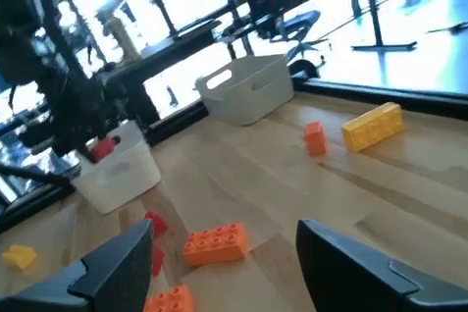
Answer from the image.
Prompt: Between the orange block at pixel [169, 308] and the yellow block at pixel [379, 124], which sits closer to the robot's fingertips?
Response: orange block

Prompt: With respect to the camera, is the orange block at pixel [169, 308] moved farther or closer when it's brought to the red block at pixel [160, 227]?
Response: farther

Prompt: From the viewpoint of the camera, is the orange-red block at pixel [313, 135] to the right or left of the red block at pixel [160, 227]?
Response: right

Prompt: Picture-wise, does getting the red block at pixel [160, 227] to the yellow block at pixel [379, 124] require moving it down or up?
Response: up

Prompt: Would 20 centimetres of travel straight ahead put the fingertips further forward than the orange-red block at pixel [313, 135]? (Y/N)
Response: N

